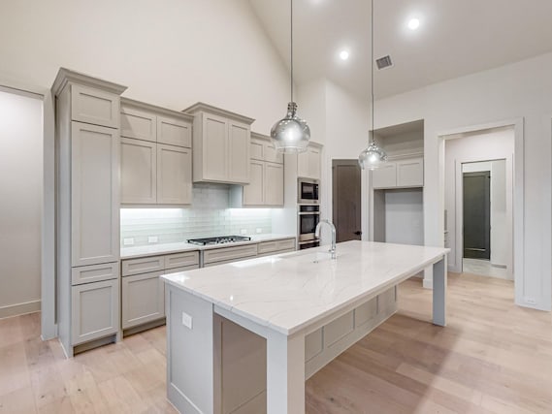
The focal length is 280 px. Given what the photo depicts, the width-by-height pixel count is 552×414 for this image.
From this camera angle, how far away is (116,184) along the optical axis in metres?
2.81

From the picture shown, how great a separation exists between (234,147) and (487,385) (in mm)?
3607

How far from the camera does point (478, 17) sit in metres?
3.74

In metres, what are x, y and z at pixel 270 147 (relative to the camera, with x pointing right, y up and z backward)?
(-0.10, 0.99, -4.74)

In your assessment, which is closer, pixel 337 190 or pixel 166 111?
pixel 166 111

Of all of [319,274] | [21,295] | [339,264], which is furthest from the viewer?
[21,295]

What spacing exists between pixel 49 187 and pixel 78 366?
67.6 inches

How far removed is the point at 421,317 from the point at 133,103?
13.9 feet

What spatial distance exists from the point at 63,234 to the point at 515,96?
19.3 feet

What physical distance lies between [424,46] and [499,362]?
4.17 meters

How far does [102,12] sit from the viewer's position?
3.24 meters

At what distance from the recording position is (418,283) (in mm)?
5214

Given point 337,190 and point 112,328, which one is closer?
point 112,328

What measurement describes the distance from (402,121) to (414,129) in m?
0.64

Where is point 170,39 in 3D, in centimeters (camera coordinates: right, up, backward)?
(-145, 230, -387)

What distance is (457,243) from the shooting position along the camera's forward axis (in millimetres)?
5872

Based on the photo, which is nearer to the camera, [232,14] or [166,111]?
[166,111]

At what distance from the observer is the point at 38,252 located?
379 centimetres

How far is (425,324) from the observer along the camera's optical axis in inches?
132

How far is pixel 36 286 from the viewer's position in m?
3.74

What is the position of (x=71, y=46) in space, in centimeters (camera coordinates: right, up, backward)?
(-220, 173, -301)

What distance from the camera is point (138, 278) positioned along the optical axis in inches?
117

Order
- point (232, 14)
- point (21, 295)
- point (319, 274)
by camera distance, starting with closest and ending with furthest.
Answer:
point (319, 274) < point (21, 295) < point (232, 14)
